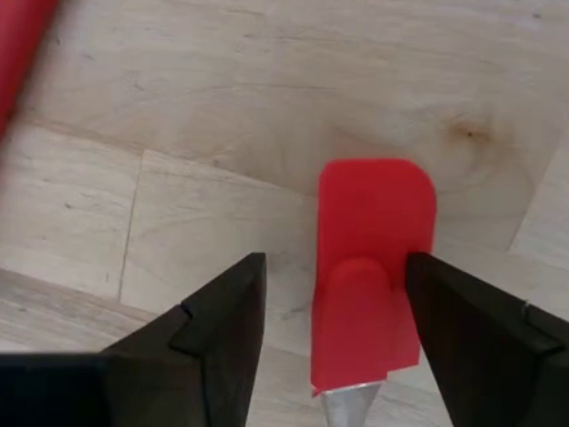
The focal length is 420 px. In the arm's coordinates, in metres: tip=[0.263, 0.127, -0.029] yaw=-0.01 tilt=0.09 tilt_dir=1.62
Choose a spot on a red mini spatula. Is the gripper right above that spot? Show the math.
Red mini spatula: at (378, 207)
Where the gripper would land: (335, 268)
Gap right in the image ≈ 0.008 m
Gap up in the image ≈ 0.020 m
Image right, in the arm's axes = (cos(yaw), sin(yaw)) = (cos(-0.01), sin(-0.01)) = (1.000, -0.010)
Image up, in the arm's axes = (-sin(yaw), cos(yaw)) = (0.010, 1.000)
Move = gap right * image right + gap up * image up = 0.008 * (1.000, -0.010) + 0.020 * (0.010, 1.000) = (0.008, 0.020) m
New position = tip + move = (0.263, 0.127) + (0.008, 0.020) = (0.271, 0.147) m
Distance to move = sqrt(0.008^2 + 0.020^2) = 0.022 m
Lined up (within 0.02 m)? 0.022 >= 0.02, so no
